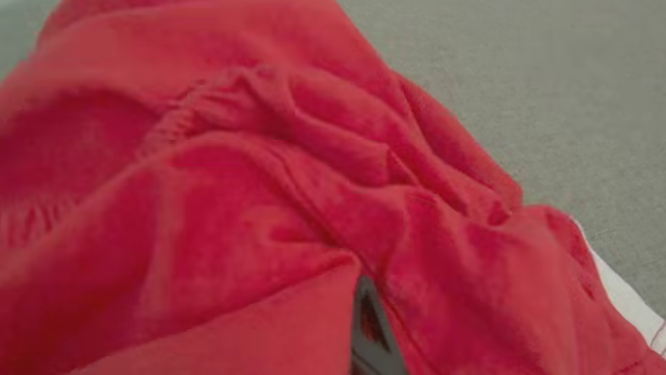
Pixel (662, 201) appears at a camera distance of 8.5in.
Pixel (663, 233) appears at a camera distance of 8.0in.
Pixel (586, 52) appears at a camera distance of 11.4in.
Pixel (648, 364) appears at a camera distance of 5.9in.
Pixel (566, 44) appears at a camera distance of 11.5in.
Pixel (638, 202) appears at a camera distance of 8.3in.
